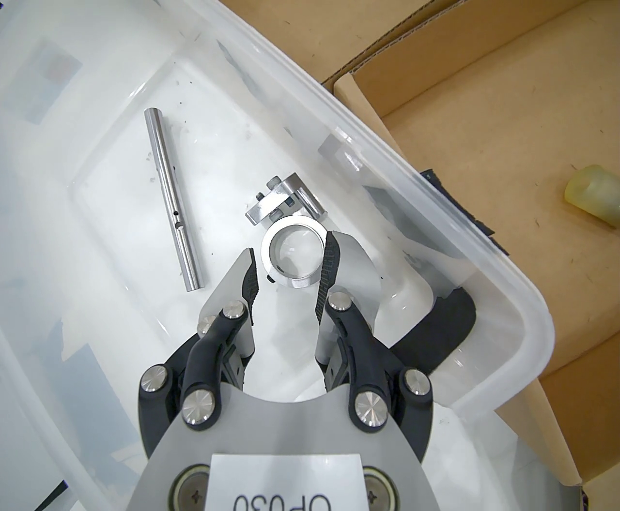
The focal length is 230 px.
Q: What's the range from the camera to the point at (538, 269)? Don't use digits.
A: Thirteen centimetres.
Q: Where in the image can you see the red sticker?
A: Not in frame.
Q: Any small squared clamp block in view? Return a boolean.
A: True
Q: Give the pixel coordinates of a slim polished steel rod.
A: (173, 198)
